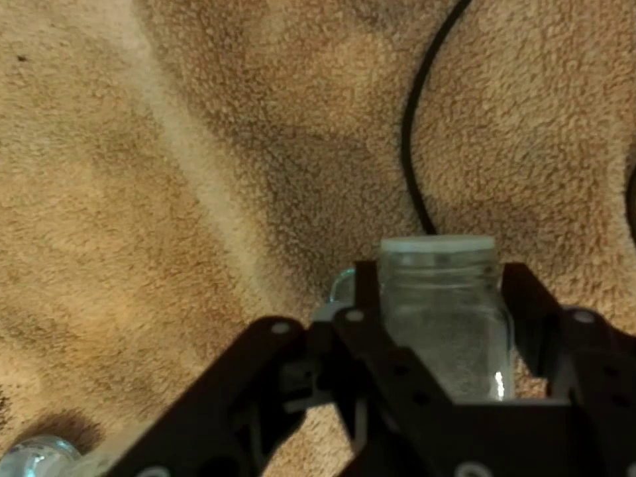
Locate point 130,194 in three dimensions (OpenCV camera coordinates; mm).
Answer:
(-76, -18, 203)

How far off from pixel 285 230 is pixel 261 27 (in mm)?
79

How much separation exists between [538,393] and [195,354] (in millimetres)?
136

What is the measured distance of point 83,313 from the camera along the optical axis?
0.209 m

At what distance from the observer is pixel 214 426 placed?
0.287ft

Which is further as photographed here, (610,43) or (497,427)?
(610,43)

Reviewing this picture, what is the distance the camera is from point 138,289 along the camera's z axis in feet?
0.671

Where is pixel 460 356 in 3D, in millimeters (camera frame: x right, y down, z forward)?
(45, 37, 150)

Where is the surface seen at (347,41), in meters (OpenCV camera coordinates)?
(0.011, -0.076, 0.186)

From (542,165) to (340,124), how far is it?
78 millimetres

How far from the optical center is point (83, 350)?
210mm

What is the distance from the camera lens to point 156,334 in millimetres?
205

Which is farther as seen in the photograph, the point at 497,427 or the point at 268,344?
the point at 268,344

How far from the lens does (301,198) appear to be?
19.2 centimetres

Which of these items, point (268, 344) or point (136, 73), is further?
point (136, 73)

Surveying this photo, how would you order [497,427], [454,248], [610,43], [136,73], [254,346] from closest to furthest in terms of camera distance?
[497,427] < [254,346] < [454,248] < [610,43] < [136,73]

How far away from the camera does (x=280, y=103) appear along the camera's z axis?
0.628ft

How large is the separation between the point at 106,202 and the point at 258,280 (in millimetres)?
70

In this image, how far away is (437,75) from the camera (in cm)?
18.2

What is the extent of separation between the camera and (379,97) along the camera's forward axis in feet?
0.608

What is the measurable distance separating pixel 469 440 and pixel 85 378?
7.24 inches

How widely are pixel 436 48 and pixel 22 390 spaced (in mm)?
220

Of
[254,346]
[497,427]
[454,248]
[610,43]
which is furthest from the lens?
[610,43]
